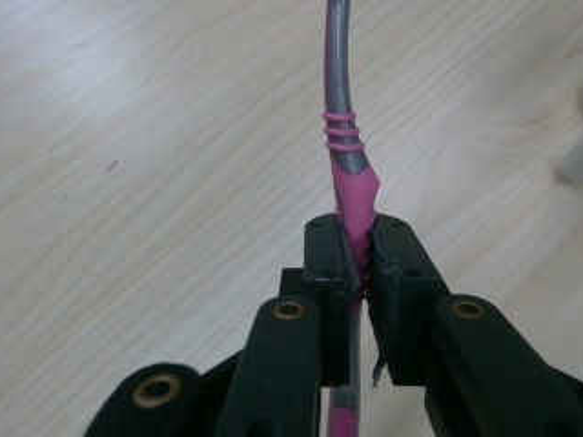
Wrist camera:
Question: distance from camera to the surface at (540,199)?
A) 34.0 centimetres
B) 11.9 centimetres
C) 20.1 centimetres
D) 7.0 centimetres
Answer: C

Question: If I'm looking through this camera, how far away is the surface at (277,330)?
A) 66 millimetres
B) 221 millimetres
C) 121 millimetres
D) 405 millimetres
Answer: A

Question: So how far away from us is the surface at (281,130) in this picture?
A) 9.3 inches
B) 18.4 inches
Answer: A

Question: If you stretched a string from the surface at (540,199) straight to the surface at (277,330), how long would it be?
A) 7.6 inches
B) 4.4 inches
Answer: A

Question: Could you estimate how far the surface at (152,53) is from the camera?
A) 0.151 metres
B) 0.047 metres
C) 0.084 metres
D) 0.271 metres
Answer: D

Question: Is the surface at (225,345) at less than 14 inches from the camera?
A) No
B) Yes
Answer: B

